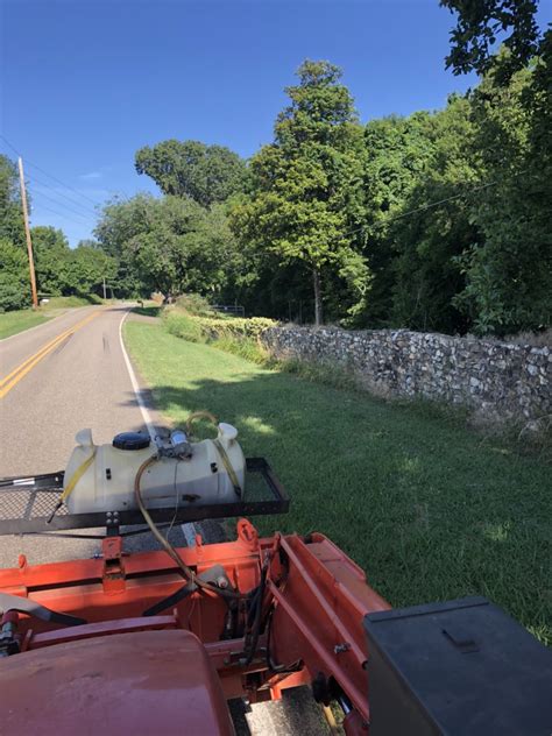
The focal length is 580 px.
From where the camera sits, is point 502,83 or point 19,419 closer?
point 502,83

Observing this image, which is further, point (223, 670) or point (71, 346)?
point (71, 346)

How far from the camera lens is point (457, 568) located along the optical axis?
4180 mm

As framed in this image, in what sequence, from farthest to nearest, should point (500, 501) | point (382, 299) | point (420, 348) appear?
1. point (382, 299)
2. point (420, 348)
3. point (500, 501)

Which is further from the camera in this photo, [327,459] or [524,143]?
[524,143]

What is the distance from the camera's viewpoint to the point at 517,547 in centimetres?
451

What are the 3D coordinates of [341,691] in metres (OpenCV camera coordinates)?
(0.23, 1.14, 2.04)

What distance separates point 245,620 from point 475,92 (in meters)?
8.03

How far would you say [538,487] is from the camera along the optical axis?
5844 mm

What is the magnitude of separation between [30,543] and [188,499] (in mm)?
2729

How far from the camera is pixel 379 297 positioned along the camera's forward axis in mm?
31750

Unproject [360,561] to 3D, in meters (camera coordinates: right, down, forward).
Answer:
(0.64, 1.47, 4.36)

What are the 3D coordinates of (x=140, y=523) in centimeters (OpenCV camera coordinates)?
(-76, 87, 322)

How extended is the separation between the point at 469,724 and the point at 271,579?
189 centimetres

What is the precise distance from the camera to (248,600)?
9.44 ft

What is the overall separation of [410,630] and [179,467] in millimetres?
2086

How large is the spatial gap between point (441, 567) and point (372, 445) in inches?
130

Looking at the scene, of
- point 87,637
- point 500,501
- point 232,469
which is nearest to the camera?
point 87,637

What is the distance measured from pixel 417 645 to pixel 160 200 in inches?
1978

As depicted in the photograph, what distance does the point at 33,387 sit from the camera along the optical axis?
13984 millimetres

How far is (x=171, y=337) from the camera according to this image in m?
29.0

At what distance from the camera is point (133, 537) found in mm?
5215

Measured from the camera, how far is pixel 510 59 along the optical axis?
7.23m
